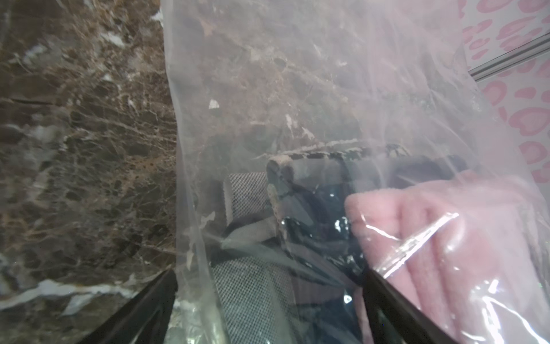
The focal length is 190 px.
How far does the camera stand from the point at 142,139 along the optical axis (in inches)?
5.69

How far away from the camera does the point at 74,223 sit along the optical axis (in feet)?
0.388

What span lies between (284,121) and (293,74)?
0.065 meters

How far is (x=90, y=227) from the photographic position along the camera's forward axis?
0.121 metres

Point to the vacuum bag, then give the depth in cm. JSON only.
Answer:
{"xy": [298, 74], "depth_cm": 24.0}

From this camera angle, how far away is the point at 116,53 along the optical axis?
0.147 meters

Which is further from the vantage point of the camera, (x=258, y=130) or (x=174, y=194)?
(x=258, y=130)

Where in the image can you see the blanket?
(447, 238)

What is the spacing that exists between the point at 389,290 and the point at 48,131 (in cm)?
20.2

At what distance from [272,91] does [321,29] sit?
149mm

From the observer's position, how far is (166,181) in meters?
0.147

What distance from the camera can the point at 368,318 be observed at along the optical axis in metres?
0.089

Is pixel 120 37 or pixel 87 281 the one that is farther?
pixel 120 37

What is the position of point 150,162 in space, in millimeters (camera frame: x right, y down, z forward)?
(-89, -6, 144)

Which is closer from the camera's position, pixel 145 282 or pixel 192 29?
pixel 145 282

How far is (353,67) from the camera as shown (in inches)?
12.04

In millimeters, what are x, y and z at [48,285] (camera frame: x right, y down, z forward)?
(-124, 60, 108)

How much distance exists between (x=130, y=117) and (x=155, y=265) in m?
0.103

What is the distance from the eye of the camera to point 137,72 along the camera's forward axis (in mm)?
151
